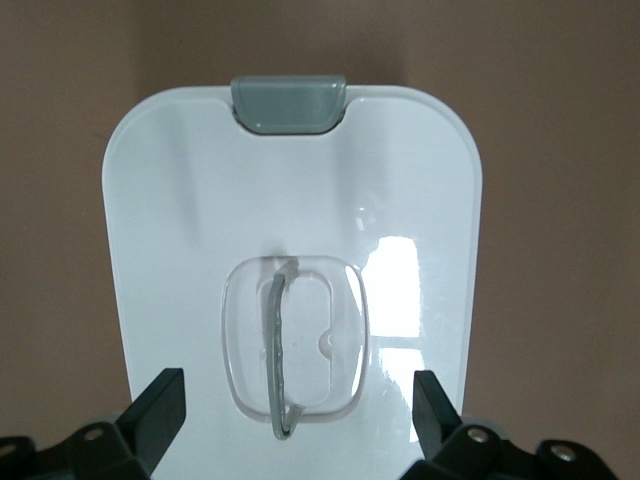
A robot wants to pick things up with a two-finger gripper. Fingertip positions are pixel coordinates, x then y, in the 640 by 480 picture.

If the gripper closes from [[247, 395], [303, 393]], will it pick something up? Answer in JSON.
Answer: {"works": true}

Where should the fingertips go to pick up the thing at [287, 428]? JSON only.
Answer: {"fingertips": [[258, 410], [302, 400]]}

